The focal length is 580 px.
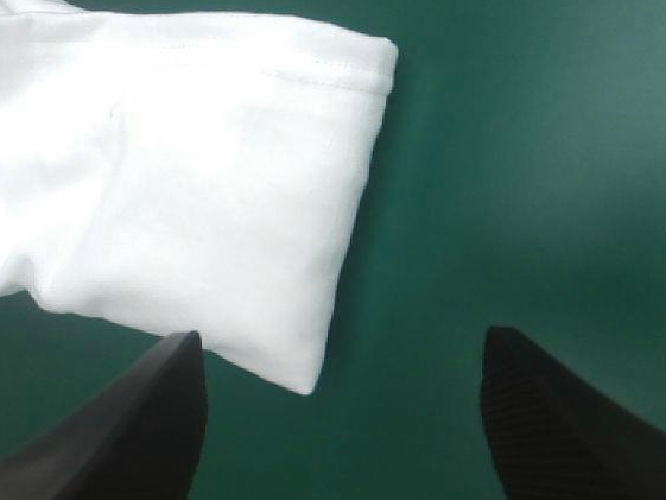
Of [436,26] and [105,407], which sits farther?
[436,26]

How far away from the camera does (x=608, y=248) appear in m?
0.187

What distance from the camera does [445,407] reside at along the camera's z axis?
21.4cm

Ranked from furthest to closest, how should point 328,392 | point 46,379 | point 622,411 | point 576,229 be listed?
point 46,379 > point 328,392 > point 576,229 > point 622,411

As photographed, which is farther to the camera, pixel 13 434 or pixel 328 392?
pixel 13 434

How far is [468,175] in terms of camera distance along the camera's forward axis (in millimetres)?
206

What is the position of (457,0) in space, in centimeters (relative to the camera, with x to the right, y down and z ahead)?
(4.5, -8.9, 20.7)

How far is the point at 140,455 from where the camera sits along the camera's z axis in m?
0.090

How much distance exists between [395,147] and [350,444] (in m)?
0.116

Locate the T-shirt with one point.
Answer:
(166,198)

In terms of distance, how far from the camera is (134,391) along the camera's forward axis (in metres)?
0.095

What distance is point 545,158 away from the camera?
0.195 metres

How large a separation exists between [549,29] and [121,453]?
0.181 meters

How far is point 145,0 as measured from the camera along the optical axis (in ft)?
0.888

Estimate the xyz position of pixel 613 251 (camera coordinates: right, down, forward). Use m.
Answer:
(0.088, 0.000, 0.186)

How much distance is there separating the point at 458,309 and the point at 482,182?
0.150 feet

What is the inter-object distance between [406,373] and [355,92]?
0.104m

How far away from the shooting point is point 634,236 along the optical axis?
0.183 metres
